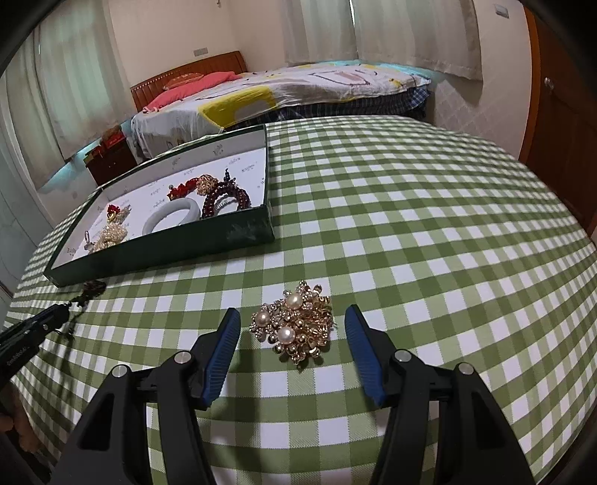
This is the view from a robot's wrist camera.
Operator: depth from camera for the spot at pixel <208, 323>
Give it in millimeters. Tell me briefly.
Robot: Approximately 136 millimetres.
Operator: depth of the spot at pixel <337, 293>
Give it in millimeters. Answer in a sentence.
Robot: It's 137 millimetres away.
Operator: For the log: distance between the spot at pixel <147, 124> and the spot at pixel <259, 171> (millimeters)? Tell me briefly.
Robot: About 1310 millimetres.
Operator: Not the pixel distance, the real one: how far is the spot at pixel <335, 232> from the spot at pixel <208, 323> (millimeters)? Answer in a sentence.
Robot: I get 113 millimetres.
Operator: Is the spot at pixel <147, 124> nearer to the camera than the spot at pixel <390, 296>, or the other way round? Answer in a sentence.
Robot: The closer one is the spot at pixel <390, 296>.
